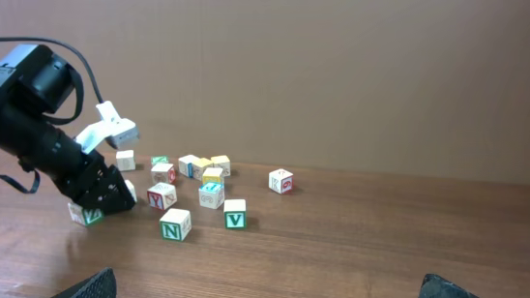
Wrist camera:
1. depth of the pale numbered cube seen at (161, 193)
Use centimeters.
That's 47.4 centimeters.
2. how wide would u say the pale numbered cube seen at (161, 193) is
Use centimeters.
Looks like 4.1 centimeters.
